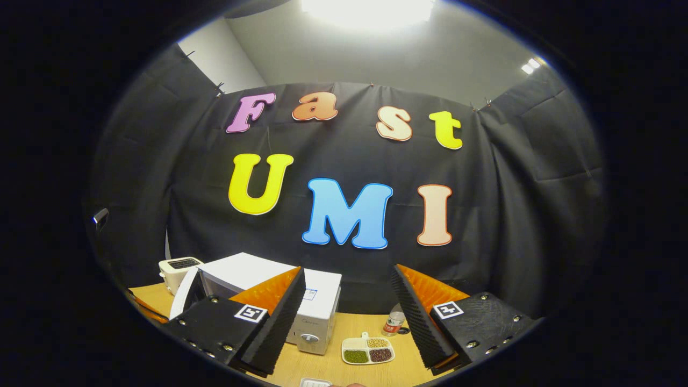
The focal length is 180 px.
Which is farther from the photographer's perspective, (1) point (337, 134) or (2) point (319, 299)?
(1) point (337, 134)

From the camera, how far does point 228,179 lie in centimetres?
66.7

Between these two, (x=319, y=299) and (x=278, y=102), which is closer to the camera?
(x=319, y=299)

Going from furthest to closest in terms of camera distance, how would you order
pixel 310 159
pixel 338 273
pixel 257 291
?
1. pixel 310 159
2. pixel 338 273
3. pixel 257 291

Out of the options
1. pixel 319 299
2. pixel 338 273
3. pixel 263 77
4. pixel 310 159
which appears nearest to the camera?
pixel 319 299

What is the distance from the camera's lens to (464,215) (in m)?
0.644

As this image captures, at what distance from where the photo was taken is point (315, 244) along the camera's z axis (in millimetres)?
635

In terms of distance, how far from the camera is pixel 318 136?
2.334 ft

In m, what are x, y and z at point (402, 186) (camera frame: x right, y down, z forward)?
(0.236, -0.052, 0.680)

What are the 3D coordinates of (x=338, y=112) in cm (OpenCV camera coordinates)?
(-3.2, -46.5, 73.3)

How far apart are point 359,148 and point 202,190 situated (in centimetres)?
82.1

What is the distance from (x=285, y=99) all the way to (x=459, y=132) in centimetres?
96.8

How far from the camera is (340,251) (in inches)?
24.77

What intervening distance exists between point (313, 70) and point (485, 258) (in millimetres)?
2423

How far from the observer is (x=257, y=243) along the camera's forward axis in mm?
629

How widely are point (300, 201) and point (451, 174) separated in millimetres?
687

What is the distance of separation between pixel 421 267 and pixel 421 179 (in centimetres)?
42.5

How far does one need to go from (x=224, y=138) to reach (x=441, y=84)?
1951mm

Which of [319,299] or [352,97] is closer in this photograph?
[319,299]

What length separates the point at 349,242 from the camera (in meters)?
0.636

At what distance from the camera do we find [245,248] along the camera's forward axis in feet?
2.041

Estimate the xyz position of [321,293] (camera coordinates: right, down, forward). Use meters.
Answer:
(-0.064, 0.291, 0.389)

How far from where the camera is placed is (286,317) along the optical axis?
8.0cm
